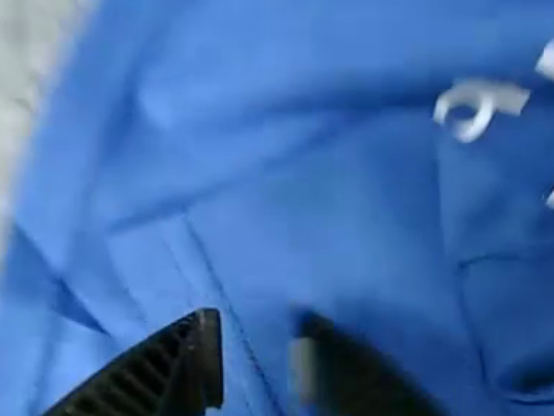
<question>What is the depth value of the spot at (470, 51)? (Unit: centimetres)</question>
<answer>14.8</answer>
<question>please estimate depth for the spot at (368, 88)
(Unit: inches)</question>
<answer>6.0</answer>
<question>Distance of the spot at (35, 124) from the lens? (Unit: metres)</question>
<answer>0.150</answer>
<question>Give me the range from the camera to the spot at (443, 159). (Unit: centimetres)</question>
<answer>15.5</answer>
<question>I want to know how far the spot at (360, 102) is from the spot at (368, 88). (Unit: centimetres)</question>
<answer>0.4</answer>
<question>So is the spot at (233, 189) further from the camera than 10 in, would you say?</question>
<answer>no</answer>
